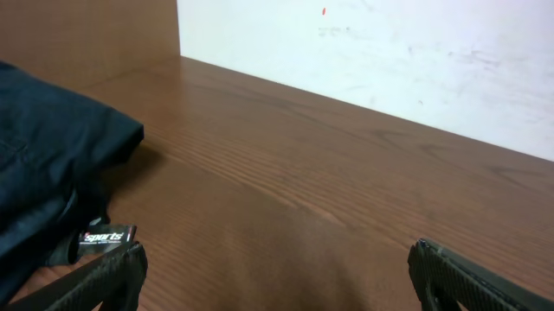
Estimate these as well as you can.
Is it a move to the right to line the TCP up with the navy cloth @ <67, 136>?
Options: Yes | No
No
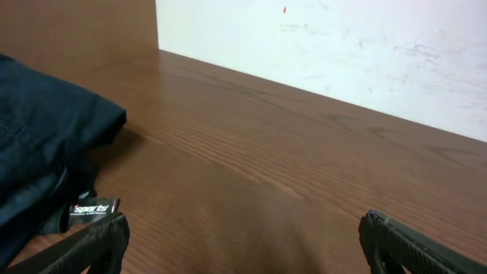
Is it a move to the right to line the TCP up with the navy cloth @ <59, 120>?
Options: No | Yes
No
